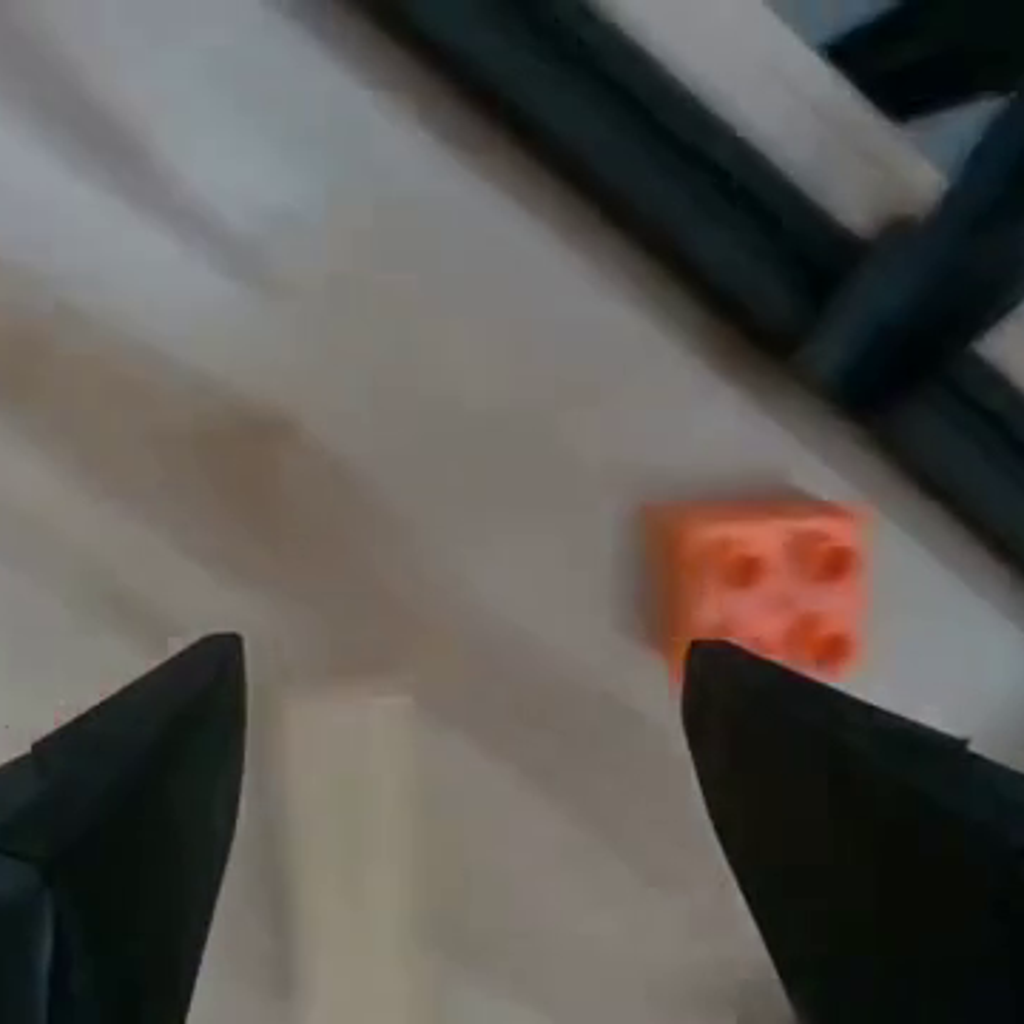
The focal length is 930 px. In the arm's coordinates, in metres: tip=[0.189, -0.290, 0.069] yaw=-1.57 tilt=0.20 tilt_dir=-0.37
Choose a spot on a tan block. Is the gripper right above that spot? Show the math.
Tan block: at (351, 812)
Where the gripper would land: (417, 544)
Offset right in the image ≈ -0.013 m
Offset up in the image ≈ -0.057 m
Image right, in the arm's axes = (cos(yaw), sin(yaw)) = (cos(-1.57), sin(-1.57)) = (0.001, -1.000)
Image up, in the arm's axes = (-sin(yaw), cos(yaw)) = (1.000, 0.001)
Move = offset right × image right + offset up × image up = -0.013 × (0.001, -1.000) + (-0.057) × (1.000, 0.001) = (-0.057, 0.013) m
Goal = tip + move = (0.189, -0.290) + (-0.057, 0.013) = (0.132, -0.277) m
Distance to move = √((-0.057)² + 0.013²) = 0.058 m
Lined up (within 0.02 m)? 0.058 ≥ 0.02, so no
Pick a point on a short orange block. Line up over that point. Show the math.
Short orange block: at (758, 578)
Where the gripper would land: (417, 544)
Offset right in the image ≈ 0.061 m
Offset up in the image ≈ -0.004 m
Image right, in the arm's axes = (cos(yaw), sin(yaw)) = (cos(-1.57), sin(-1.57)) = (0.001, -1.000)
Image up, in the arm's axes = (-sin(yaw), cos(yaw)) = (1.000, 0.001)
Move = offset right × image right + offset up × image up = 0.061 × (0.001, -1.000) + (-0.004) × (1.000, 0.001) = (-0.004, -0.061) m
Goal = tip + move = (0.189, -0.290) + (-0.004, -0.061) = (0.185, -0.351) m
Distance to move = √((-0.004)² + (-0.061)²) = 0.061 m
Lined up before the move (within 0.02 m)? 0.061 ≥ 0.02, so no
